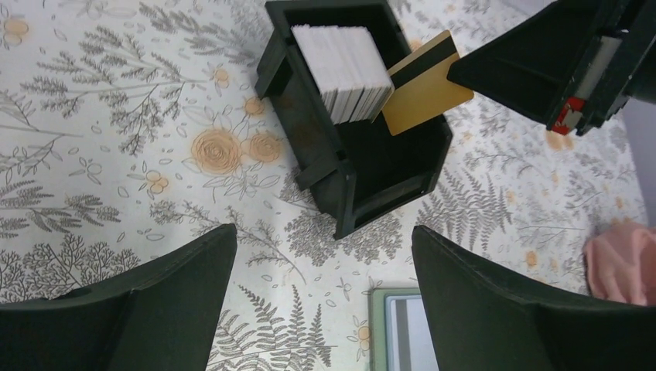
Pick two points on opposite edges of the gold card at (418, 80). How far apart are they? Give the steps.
Real size: about 5.3 cm
Edges: (407, 56), (436, 116)
Size in the image = sqrt((436 - 407)^2 + (116 - 56)^2) = 67 px
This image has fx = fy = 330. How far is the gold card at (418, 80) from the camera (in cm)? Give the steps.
Distance from the camera = focal length * real size / size in the image = 330 * 5.3 / 67 = 26.1 cm
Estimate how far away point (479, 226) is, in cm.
38.5
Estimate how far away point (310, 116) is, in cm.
24.8
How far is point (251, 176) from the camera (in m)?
0.279
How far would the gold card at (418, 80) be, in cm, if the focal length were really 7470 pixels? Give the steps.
Distance from the camera = focal length * real size / size in the image = 7470 * 5.3 / 67 = 590.9 cm
